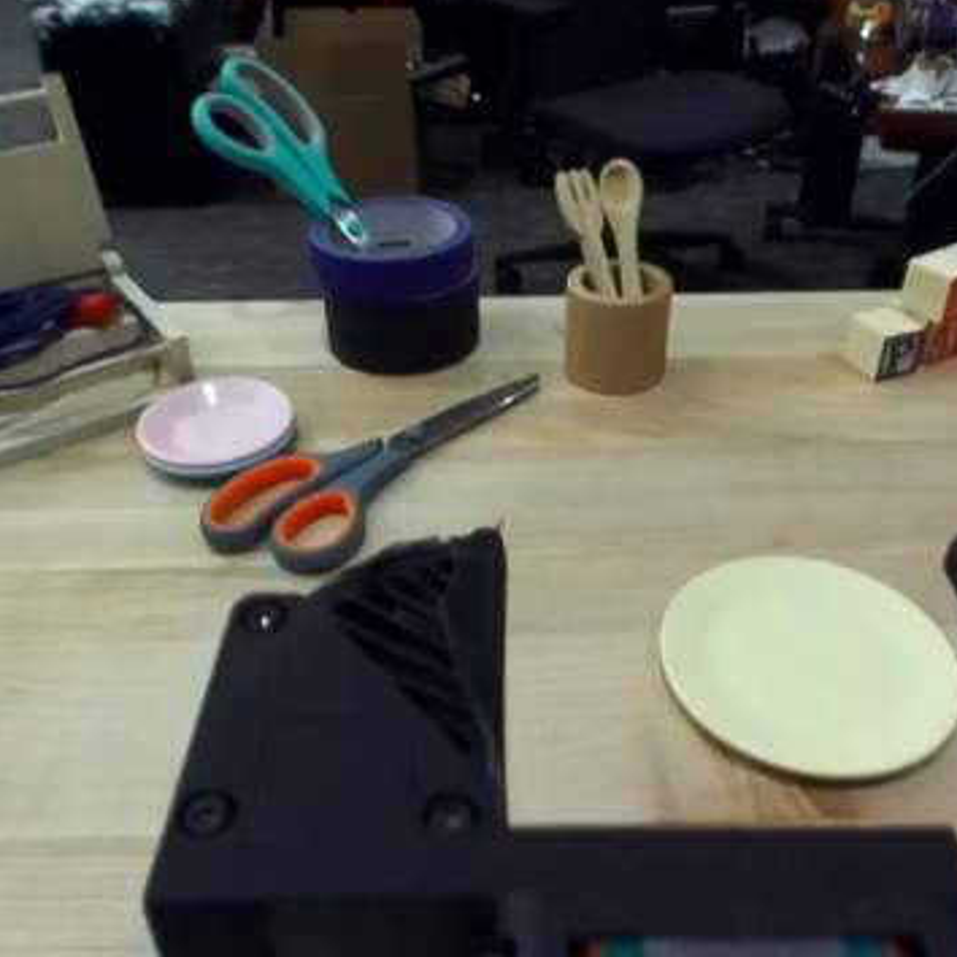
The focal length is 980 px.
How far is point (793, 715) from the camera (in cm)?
36.8
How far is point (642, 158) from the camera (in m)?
2.02
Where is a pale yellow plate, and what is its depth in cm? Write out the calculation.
Pixel: (812, 669)
Edges: (669, 605), (953, 732)
Size in the image = sqrt((953 - 669)^2 + (732 - 605)^2) = 311 px
Real size ≈ 11.5 cm
Depth = focal length * real size / size in the image = 980 * 11.5 / 311 = 36.2 cm
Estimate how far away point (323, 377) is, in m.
0.58
